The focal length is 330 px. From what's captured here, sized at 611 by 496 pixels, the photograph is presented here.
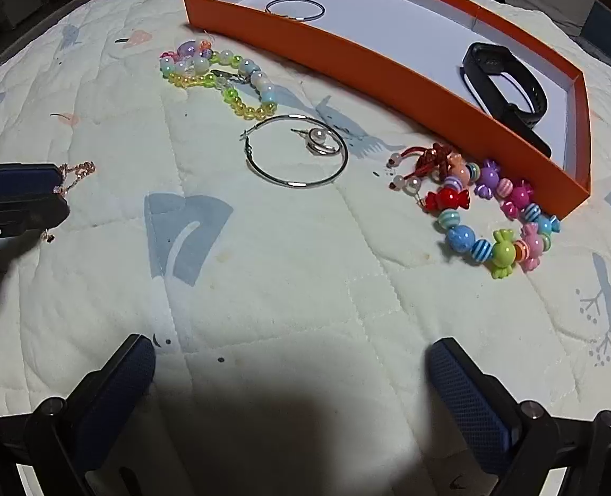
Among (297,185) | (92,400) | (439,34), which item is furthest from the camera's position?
(439,34)

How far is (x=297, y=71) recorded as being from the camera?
0.180 m

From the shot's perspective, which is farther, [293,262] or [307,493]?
[293,262]

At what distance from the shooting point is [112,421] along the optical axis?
0.234 ft

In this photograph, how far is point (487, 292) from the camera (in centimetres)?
12.0

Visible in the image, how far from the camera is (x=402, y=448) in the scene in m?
0.093

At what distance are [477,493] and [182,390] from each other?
11.7cm

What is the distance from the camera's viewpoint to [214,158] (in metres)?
0.145

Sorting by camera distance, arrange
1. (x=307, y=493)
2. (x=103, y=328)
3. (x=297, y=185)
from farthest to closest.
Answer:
(x=297, y=185), (x=103, y=328), (x=307, y=493)

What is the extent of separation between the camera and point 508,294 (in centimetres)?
12.0

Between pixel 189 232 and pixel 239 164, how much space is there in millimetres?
40

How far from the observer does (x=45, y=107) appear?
0.167 metres

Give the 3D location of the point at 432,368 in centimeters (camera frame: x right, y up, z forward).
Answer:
(4.6, -4.3, 10.5)

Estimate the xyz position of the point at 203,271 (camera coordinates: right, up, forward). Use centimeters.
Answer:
(-3.9, -0.9, 11.9)

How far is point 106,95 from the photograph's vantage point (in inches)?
6.62

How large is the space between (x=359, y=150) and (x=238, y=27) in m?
0.128

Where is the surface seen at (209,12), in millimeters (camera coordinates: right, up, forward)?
(-67, 170, 183)

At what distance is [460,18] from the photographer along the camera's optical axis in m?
0.229

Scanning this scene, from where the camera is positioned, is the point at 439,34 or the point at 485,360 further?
the point at 439,34

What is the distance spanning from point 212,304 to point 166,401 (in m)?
0.040

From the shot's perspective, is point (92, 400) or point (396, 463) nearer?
point (92, 400)

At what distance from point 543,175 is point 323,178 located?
0.114 metres

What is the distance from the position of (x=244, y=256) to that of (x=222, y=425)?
63 millimetres
